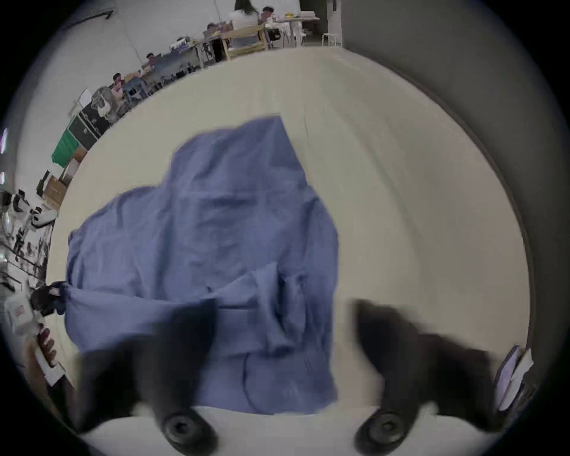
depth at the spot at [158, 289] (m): 0.129
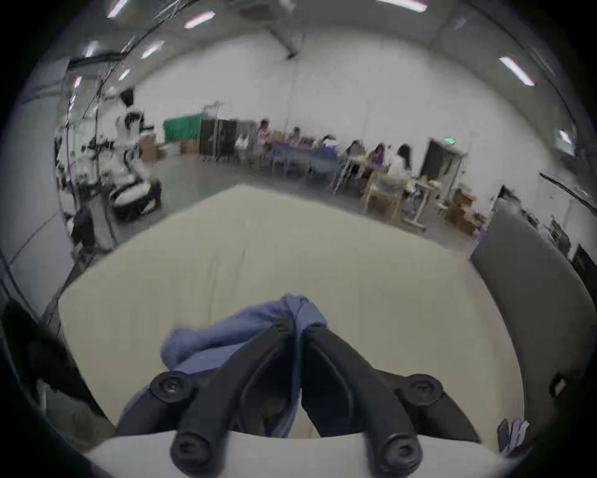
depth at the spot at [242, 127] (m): 2.929
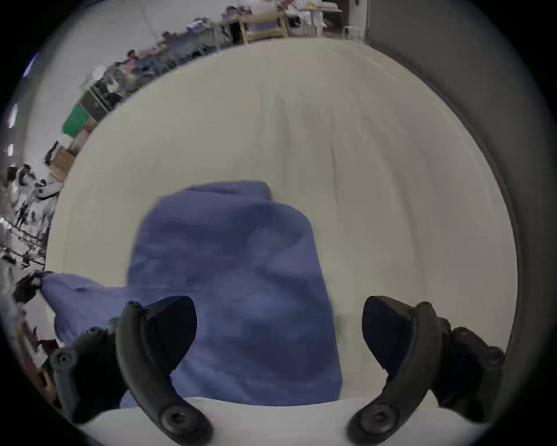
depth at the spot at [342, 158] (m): 0.156
